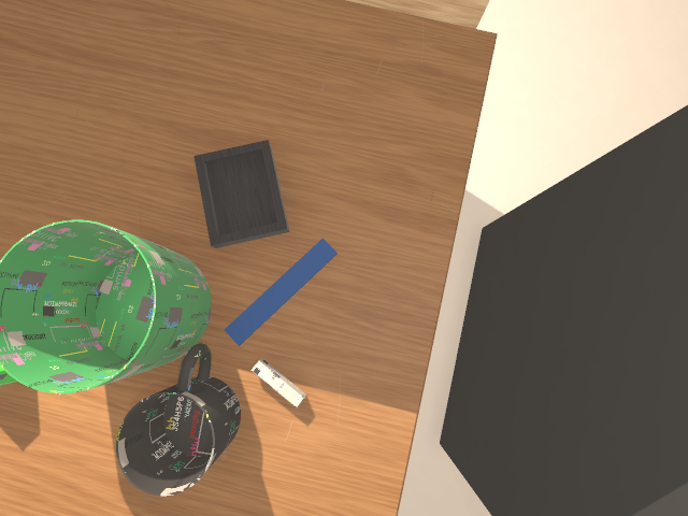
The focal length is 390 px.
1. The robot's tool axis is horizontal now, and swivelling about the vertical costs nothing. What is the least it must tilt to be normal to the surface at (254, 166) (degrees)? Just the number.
90
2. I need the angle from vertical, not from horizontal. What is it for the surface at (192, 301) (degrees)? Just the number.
1
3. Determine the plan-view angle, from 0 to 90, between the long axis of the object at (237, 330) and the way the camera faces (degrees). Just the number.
46
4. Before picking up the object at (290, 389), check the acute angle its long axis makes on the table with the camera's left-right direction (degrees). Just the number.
38
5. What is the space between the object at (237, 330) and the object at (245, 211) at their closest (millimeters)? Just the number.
27
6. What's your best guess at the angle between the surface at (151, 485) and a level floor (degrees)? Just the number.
90
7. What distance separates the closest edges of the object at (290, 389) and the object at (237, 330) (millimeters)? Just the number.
23
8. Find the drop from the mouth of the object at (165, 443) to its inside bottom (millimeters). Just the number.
71
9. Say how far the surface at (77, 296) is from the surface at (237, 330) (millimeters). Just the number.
139
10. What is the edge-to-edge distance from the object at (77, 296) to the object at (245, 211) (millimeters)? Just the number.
24
